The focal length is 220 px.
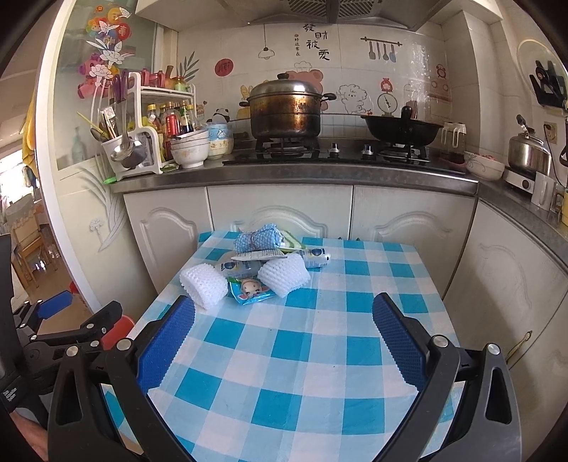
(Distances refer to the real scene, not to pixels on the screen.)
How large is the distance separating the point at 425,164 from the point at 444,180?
0.120m

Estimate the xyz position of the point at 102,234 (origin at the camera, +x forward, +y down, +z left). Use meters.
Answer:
(0.647, -0.005, 0.732)

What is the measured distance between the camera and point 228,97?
922 mm

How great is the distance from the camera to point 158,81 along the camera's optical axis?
56.8 centimetres

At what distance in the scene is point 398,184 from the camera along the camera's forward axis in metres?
0.506

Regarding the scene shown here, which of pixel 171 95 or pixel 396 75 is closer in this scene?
pixel 171 95

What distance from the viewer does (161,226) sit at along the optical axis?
69.6 centimetres

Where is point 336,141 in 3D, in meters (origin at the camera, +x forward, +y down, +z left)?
(0.936, -0.434, -0.238)

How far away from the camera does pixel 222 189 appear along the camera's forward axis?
598 mm

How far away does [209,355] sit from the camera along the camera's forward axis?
28.6 centimetres

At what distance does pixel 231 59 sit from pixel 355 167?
2.991 feet

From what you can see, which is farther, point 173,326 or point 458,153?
point 458,153

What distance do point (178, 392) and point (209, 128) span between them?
76.3 centimetres

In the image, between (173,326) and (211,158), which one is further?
(211,158)

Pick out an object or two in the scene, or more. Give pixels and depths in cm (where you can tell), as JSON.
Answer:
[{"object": "utensil rack", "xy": [155, 142], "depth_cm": 54.6}, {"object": "steel pot", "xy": [285, 108], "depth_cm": 60.7}, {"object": "wrapper", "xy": [252, 290], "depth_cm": 40.1}, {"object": "foam net", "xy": [204, 286]}, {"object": "wok", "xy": [401, 130], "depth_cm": 57.1}]

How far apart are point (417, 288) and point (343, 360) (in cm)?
24.8

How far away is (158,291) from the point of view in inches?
34.59

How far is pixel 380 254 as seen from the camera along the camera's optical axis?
0.524m
